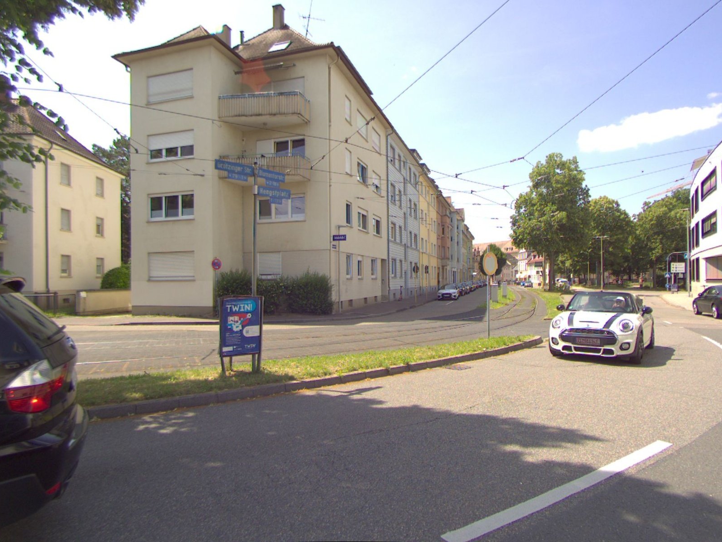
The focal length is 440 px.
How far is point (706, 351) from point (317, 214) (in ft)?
57.1

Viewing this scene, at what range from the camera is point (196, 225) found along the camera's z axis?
22401mm

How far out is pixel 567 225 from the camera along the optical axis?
191ft

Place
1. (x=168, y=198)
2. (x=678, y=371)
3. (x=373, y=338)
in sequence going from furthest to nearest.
(x=168, y=198) > (x=373, y=338) > (x=678, y=371)

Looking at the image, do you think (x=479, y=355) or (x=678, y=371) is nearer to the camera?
(x=678, y=371)

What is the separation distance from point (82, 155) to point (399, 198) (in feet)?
82.9

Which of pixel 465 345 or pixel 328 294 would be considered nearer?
pixel 465 345

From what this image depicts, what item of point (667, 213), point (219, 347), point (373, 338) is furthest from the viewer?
point (667, 213)

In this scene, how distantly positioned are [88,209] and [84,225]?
131 cm

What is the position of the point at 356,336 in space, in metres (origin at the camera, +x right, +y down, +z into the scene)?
(-0.15, 1.96, 13.88)

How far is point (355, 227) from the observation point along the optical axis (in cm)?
2818

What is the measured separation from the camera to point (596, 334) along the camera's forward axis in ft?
30.1

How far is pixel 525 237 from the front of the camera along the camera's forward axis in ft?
186

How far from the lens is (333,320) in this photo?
19215mm

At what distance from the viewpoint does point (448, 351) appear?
30.3ft

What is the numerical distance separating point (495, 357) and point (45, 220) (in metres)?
29.2

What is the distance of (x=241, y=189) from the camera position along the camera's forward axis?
2482 cm

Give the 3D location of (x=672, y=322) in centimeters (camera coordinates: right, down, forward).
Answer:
(1132, 180, 1640)

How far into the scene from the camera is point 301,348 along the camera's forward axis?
1124 cm

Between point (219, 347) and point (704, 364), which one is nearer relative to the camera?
point (219, 347)

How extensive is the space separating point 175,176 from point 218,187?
88.0 inches

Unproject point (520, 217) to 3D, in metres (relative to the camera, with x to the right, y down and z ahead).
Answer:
(21.26, -6.96, 60.06)

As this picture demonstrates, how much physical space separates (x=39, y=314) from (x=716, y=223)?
39.4 meters
